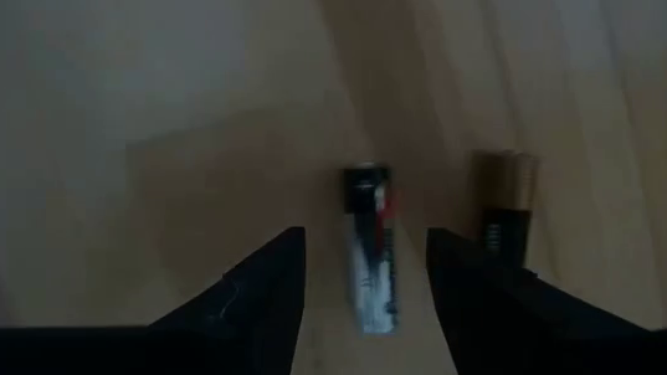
To slide the silver-and-dark battery at (370, 248) until it touches the gold-and-black battery at (502, 219), which way, right or left, must the silver-and-dark battery at (370, 248) be pushed as seen in the image?
right
If the photo were rotated 180 degrees, would the silver-and-dark battery at (370, 248) be to the left or right of the gold-and-black battery at (502, 219)?
right
